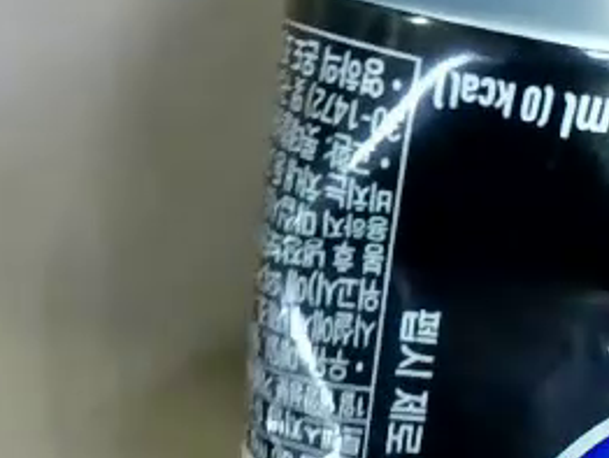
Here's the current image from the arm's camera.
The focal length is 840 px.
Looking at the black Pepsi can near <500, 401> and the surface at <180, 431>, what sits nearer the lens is the black Pepsi can near <500, 401>.
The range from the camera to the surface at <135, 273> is 13cm.
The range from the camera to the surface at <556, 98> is 7cm.
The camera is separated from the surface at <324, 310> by 8cm.
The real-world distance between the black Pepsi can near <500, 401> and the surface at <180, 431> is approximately 8cm.
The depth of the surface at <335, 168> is 8cm.
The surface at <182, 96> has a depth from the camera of 13cm.
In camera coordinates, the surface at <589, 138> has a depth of 7cm.
